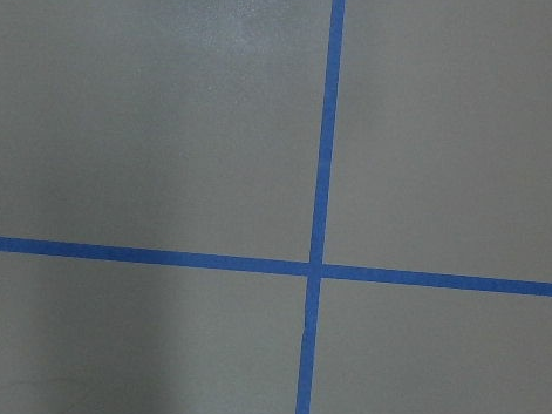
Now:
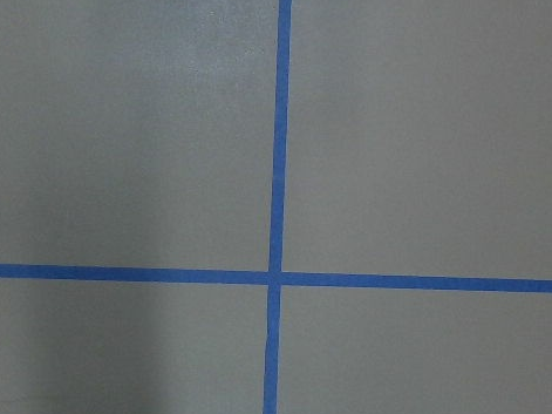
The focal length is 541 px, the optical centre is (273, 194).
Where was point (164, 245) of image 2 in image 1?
[201, 229]
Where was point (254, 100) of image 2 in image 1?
[303, 81]
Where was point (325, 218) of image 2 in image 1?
[370, 210]
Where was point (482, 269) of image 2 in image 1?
[531, 272]
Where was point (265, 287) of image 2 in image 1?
[304, 279]
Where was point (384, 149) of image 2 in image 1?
[437, 141]
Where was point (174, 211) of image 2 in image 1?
[213, 194]
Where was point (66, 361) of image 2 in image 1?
[94, 344]
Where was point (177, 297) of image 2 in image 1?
[212, 284]
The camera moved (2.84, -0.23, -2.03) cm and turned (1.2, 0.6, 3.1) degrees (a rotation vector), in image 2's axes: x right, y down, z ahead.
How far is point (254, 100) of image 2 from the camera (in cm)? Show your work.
In image 1: (303, 81)
Lens distortion: small
Without the rotation = (303, 81) rotated by (-1.2, -0.6, -3.1) degrees = (291, 92)
Disparity in x = 291 - 254 = 37 px
Pixels from centre = 291 - 273 = 18 px
Depth = (focal length * move right - pixels from centre * move ahead) / disparity = (541 * 2.84 - 18 * (-2.03)) / 37 = (1536.44 - (-36.54)) / 37 = 1572.98 / 37 = 42.5 cm
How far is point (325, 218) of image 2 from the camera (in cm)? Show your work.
In image 1: (370, 210)
Lens distortion: small
Without the rotation = (370, 210) rotated by (-1.2, -0.6, -3.1) degrees = (365, 216)
Disparity in x = 365 - 325 = 40 px
Pixels from centre = 365 - 273 = 92 px
Depth = (focal length * move right - pixels from centre * move ahead) / disparity = (541 * 2.84 - 92 * (-2.03)) / 40 = (1536.44 - (-186.76)) / 40 = 1723.2 / 40 = 43.1 cm
